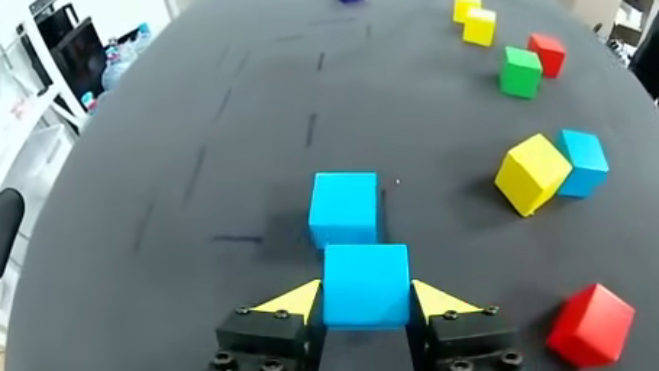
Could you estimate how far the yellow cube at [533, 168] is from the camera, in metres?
approximately 0.146 m
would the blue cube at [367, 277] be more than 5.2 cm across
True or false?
false
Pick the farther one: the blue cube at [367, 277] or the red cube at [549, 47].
the red cube
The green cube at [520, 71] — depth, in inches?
approximately 8.4 in
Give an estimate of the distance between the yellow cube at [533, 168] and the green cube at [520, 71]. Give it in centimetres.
approximately 10.9 cm
